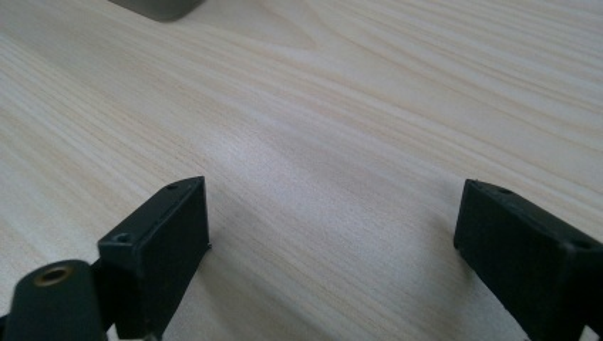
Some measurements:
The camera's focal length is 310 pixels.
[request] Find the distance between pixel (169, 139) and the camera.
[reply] 12.1cm.
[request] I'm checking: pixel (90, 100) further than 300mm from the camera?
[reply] No.
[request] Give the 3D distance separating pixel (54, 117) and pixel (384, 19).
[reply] 15.8cm.
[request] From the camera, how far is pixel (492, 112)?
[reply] 12.9cm.
